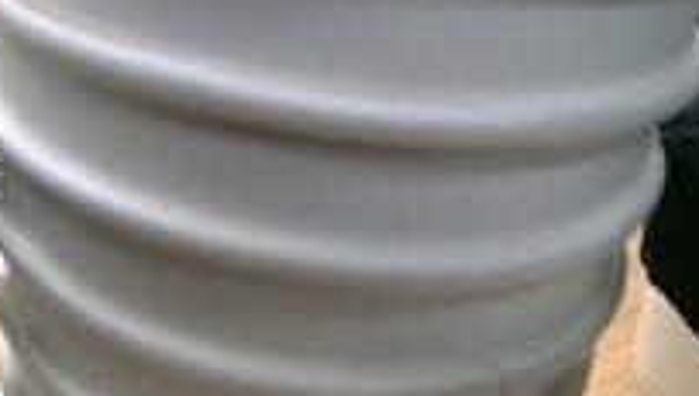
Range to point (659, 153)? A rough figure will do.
About 8 cm from the camera.
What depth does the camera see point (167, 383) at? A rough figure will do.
7 cm.
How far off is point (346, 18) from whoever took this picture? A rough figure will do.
Point (346, 18) sits about 5 cm away.
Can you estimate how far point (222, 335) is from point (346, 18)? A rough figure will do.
Roughly 3 cm.
